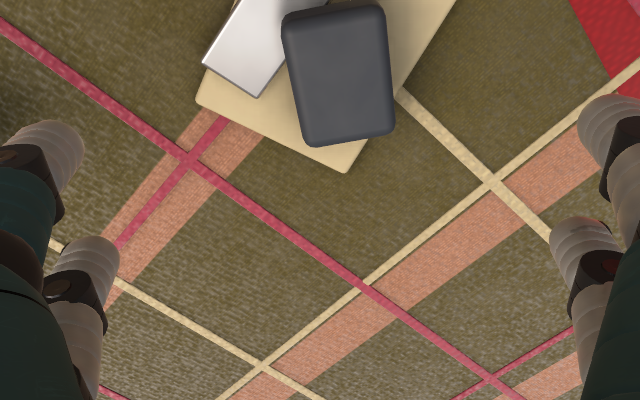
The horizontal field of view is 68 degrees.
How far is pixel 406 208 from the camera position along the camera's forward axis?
1.233ft

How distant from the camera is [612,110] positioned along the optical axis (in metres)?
0.113

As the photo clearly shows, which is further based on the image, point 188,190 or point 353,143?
point 188,190

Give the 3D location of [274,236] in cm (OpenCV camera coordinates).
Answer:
(-3.7, 3.0, 39.1)

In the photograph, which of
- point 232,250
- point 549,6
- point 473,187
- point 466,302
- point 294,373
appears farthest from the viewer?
point 294,373

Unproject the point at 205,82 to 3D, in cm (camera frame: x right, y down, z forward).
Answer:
(-7.6, -7.8, 31.7)

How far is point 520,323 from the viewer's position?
1.440ft

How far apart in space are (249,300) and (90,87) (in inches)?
8.53

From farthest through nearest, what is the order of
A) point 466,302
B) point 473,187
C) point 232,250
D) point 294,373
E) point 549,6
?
point 294,373 → point 466,302 → point 232,250 → point 473,187 → point 549,6

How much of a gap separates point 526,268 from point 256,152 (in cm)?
24.7

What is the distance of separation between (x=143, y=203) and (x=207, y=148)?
0.242 feet

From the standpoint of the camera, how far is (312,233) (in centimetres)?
38.9

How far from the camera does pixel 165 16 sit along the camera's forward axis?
303mm

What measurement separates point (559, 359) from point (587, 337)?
1.369 ft

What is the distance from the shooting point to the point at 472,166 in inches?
13.93

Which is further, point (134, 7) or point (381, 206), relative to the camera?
point (381, 206)

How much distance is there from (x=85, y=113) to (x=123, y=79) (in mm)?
40

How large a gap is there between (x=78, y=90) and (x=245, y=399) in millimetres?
343

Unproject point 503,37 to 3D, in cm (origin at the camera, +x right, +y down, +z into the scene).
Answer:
(11.8, -10.5, 30.8)

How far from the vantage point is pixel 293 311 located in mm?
434

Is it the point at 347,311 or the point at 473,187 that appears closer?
the point at 473,187

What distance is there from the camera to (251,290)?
0.421 meters

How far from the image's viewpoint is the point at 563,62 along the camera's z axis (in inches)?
12.43
